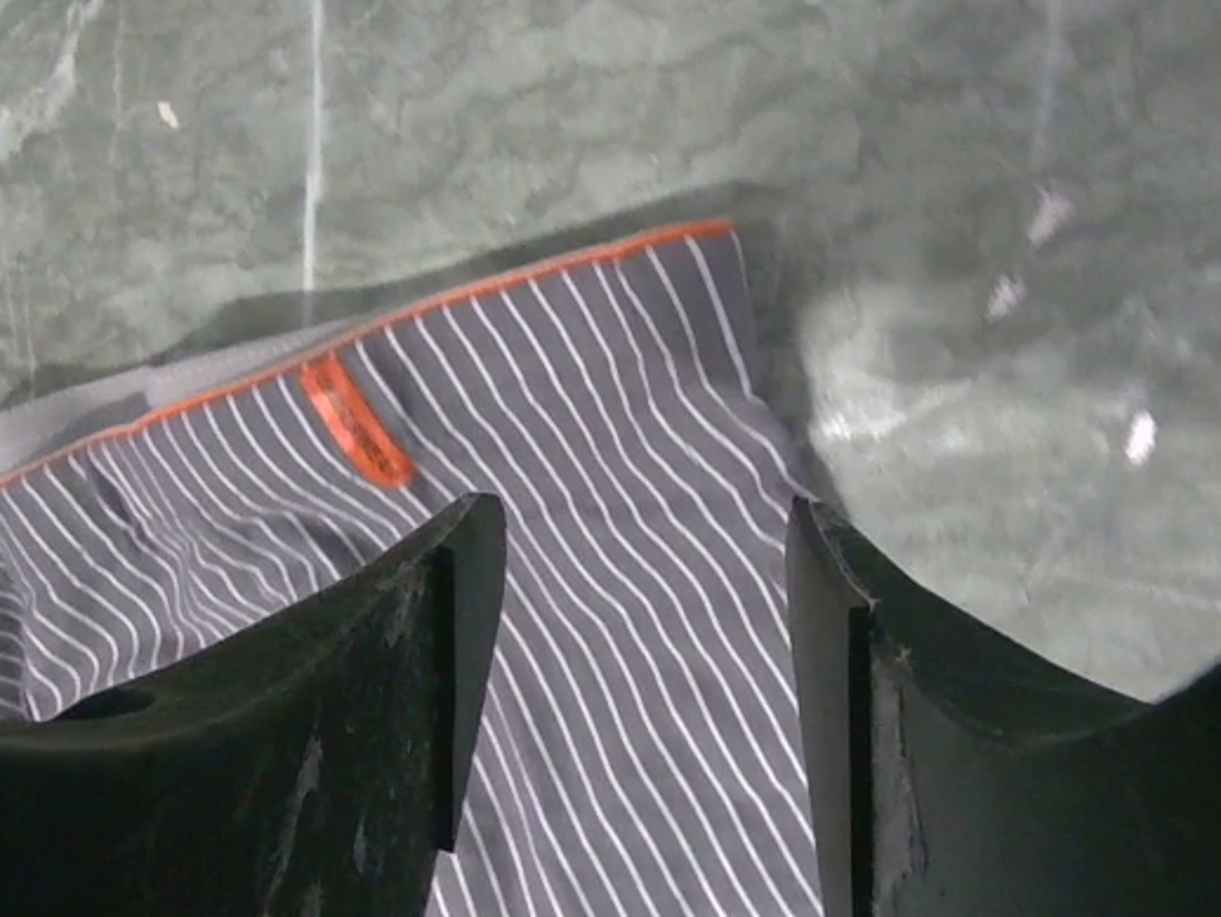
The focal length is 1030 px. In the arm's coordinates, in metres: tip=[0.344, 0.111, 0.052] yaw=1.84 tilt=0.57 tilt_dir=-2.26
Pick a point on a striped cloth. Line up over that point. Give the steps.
Striped cloth: pixel (545, 390)
Going straight down, the gripper lands at: (732, 410)
Error right in the picture ~ -0.037 m
Error up in the picture ~ -0.001 m
Picture right, in the arm's axes = (cos(yaw), sin(yaw)) = (cos(1.84), sin(1.84)) = (-0.266, 0.964)
Picture up, in the arm's axes = (-sin(yaw), cos(yaw)) = (-0.964, -0.266)
Move = error right * picture right + error up * picture up = -0.037 * (-0.266, 0.964) + (-0.001) * (-0.964, -0.266) = (0.011, -0.035) m
Goal = tip + move = (0.344, 0.111) + (0.011, -0.035) = (0.355, 0.076) m
Distance to move = sqrt(0.011**2 + (-0.035)**2) = 0.037 m
Already lined up (within 0.02 m)? 0.037 >= 0.02, so no
